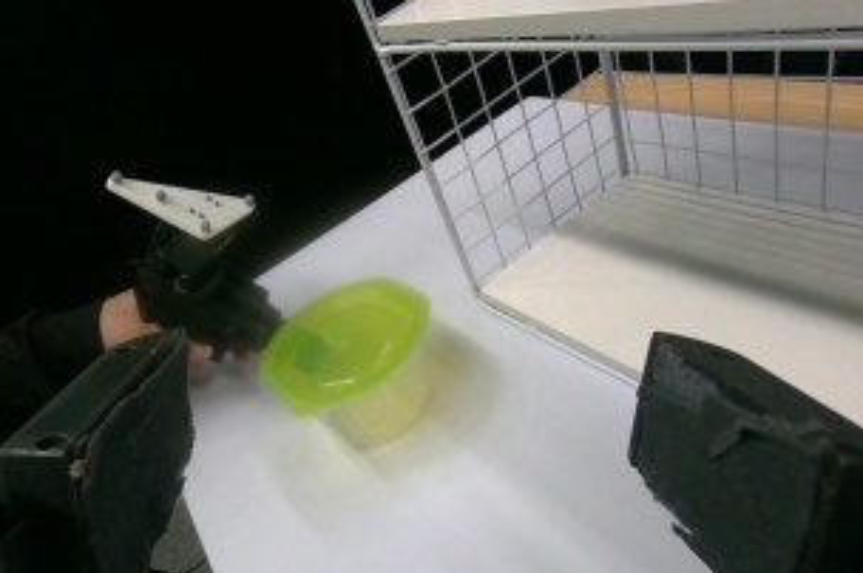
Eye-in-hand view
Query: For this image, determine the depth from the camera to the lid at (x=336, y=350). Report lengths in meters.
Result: 0.397
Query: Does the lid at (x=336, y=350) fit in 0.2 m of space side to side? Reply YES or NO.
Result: YES.
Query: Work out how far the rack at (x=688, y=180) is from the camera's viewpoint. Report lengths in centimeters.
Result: 43.4
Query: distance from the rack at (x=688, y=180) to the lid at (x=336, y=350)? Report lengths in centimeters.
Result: 27.8
